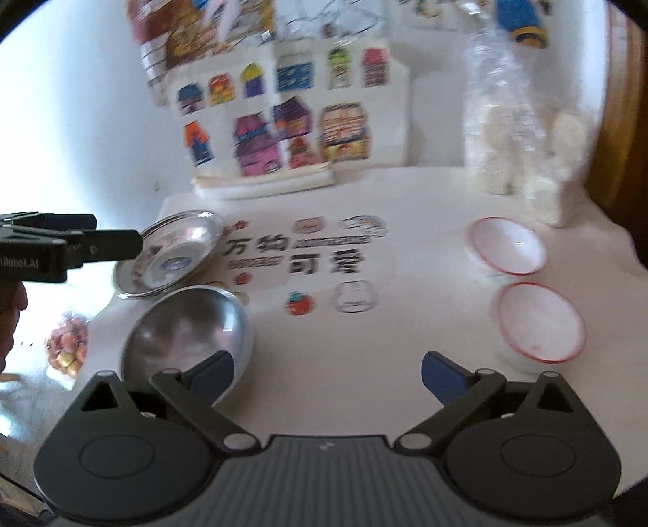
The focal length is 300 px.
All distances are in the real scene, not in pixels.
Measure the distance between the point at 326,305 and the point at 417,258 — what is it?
114mm

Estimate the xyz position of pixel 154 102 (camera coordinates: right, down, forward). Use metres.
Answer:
(-0.283, -0.288, 0.364)

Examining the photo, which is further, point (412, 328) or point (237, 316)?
point (412, 328)

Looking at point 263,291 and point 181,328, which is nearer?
point 181,328

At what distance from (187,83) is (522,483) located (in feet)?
1.723

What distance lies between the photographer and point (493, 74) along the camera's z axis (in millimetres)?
288

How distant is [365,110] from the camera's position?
397mm

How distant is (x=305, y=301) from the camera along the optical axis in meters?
0.296

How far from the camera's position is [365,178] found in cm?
43.8

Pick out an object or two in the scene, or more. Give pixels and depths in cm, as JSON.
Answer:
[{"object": "white bowls", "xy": [507, 251], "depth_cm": 29.3}, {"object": "steel bowl", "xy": [189, 333], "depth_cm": 24.4}]

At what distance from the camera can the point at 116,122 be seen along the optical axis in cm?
37.9

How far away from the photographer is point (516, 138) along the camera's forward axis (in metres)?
0.294

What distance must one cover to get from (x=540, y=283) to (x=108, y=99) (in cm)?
69.3

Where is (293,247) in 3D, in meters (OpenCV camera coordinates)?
(-0.041, -0.039, 0.353)

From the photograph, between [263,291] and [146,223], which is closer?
[263,291]

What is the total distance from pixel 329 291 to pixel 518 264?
20.7 cm

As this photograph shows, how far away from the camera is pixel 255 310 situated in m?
0.296

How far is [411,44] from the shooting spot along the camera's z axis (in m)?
0.314
